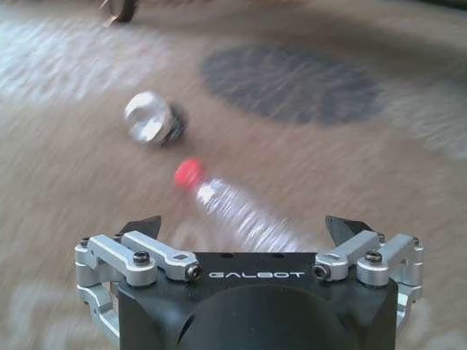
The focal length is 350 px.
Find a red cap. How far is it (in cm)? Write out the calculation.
Position in the image: (189, 175)
Edge pixels: (178, 185), (200, 163)
Size in the image = √((200 - 178)² + (185 - 163)²) = 31 px
Actual size ≈ 3.3 cm
Distance = focal length × actual size / size in the image = 350 × 3.3 / 31 = 37.3 cm
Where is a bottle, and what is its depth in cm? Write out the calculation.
Position in the image: (156, 122)
Edge pixels: (126, 106), (181, 137)
Size in the image = √((181 - 126)² + (137 - 106)²) = 63 px
Actual size ≈ 8.3 cm
Distance = focal length × actual size / size in the image = 350 × 8.3 / 63 = 46.1 cm
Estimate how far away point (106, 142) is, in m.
0.464
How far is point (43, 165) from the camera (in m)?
0.417
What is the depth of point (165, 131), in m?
0.444
